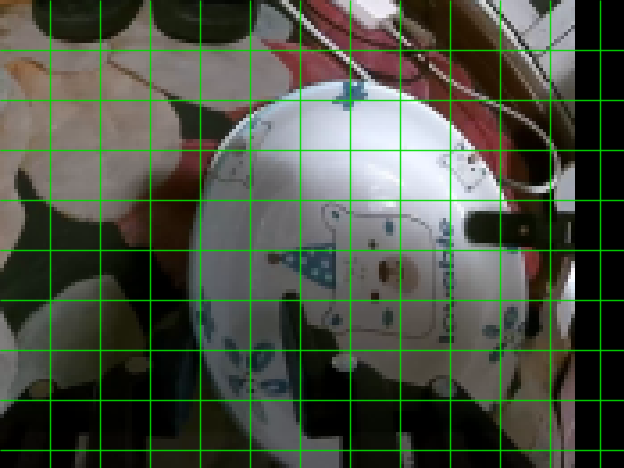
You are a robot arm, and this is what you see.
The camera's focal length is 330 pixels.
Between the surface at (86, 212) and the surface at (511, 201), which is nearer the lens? the surface at (86, 212)
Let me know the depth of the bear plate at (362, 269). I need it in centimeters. about 15.2 cm
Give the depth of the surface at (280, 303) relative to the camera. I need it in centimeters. about 12.1 cm
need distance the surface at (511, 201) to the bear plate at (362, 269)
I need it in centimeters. about 34.5 cm
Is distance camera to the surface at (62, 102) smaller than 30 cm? yes
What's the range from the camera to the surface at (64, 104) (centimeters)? about 17.6 cm
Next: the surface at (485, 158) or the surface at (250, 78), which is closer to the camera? the surface at (250, 78)
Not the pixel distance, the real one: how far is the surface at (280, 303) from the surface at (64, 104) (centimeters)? about 19.4 cm
